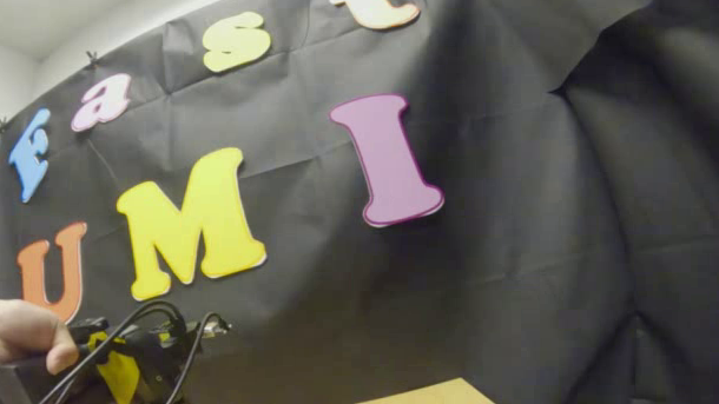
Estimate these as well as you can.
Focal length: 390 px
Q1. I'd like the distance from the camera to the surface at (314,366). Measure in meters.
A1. 0.640 meters

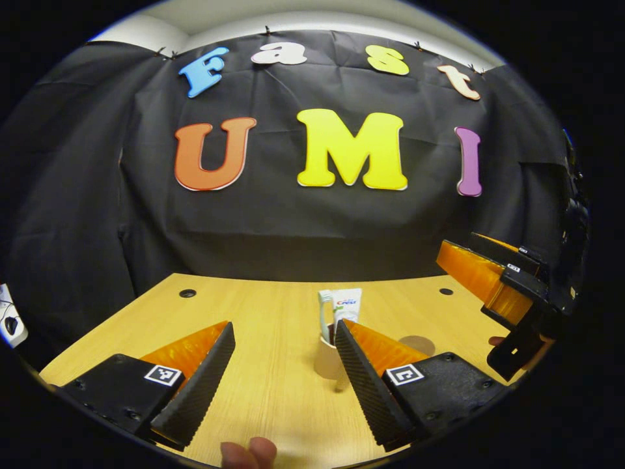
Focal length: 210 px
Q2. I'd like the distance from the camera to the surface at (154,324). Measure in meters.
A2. 0.316 meters

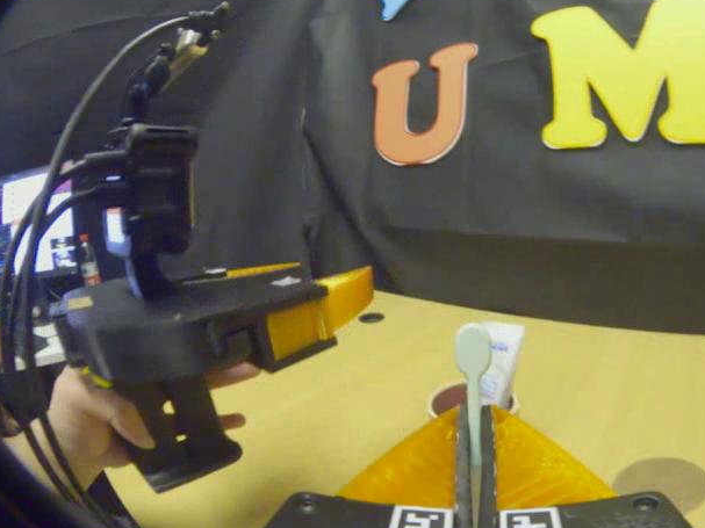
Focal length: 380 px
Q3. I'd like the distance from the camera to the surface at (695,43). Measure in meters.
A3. 0.280 meters

